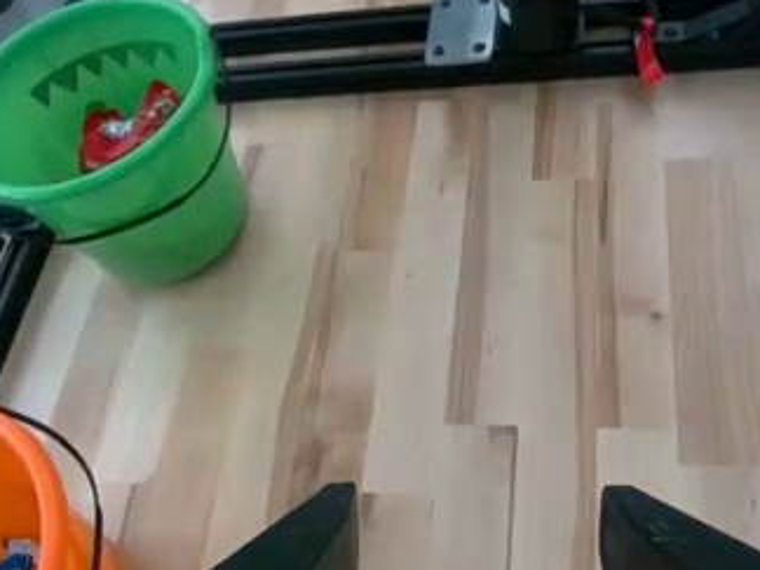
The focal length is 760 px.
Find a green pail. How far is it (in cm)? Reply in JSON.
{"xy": [120, 41], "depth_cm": 50.3}
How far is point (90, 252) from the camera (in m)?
0.482
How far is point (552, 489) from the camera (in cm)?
42.0
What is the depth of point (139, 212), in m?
0.444
